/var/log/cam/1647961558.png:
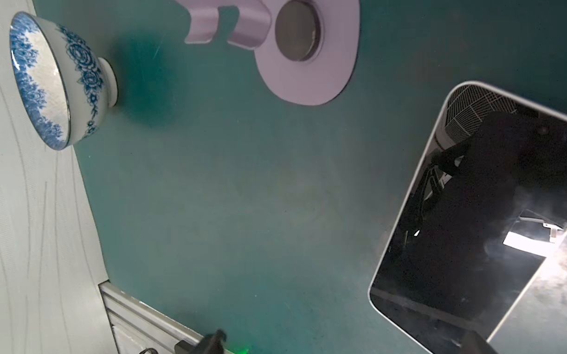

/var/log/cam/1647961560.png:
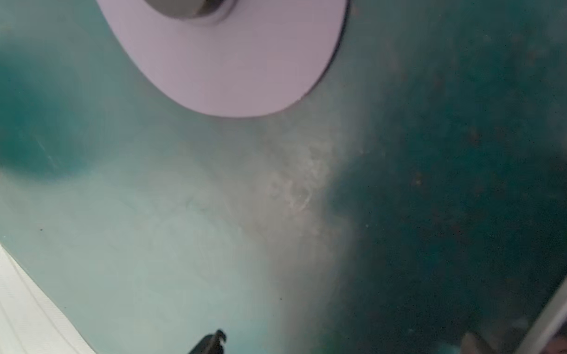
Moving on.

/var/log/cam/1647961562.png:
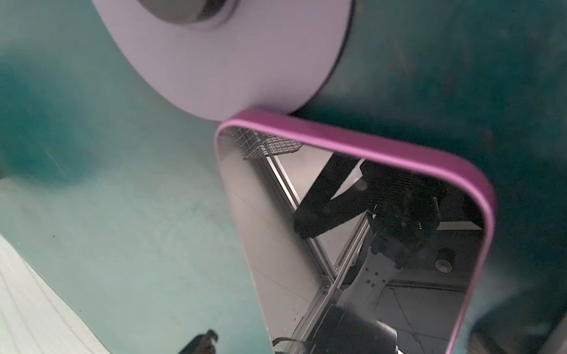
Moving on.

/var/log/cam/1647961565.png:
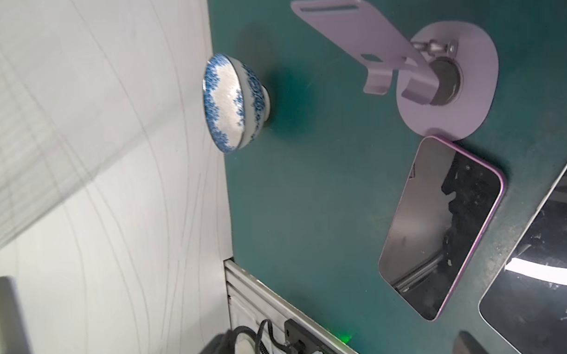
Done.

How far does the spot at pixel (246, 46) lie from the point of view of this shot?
About 46.8 cm
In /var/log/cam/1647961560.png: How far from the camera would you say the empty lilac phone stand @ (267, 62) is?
About 8.1 cm
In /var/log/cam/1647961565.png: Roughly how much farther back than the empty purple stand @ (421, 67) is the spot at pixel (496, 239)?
About 3.9 cm
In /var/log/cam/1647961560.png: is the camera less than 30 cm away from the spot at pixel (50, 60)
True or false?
True
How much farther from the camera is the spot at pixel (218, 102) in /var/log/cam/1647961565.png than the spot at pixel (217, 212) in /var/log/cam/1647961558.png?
16.5 cm
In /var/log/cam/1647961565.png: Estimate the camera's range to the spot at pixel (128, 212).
About 57.1 cm
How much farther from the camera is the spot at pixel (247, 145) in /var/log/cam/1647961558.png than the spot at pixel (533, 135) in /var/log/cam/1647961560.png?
20.3 cm
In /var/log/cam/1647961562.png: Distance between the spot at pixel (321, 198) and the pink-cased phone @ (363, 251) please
About 1.9 cm
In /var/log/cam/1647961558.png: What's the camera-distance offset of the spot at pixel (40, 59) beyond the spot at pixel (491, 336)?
About 22.3 cm
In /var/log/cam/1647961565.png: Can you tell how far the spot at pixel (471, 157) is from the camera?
About 20.9 cm
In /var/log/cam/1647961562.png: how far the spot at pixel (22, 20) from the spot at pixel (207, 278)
About 12.2 cm
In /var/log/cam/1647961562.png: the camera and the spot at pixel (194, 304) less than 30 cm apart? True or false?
True
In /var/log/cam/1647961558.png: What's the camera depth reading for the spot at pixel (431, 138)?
About 15.2 cm
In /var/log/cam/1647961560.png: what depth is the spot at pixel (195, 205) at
About 13.8 cm
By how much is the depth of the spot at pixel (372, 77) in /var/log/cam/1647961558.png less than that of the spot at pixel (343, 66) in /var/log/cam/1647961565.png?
13.9 cm
